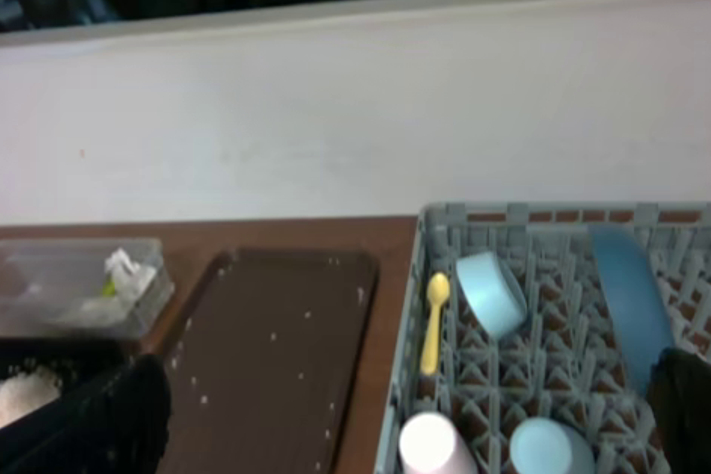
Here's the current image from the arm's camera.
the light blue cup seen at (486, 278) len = 105mm
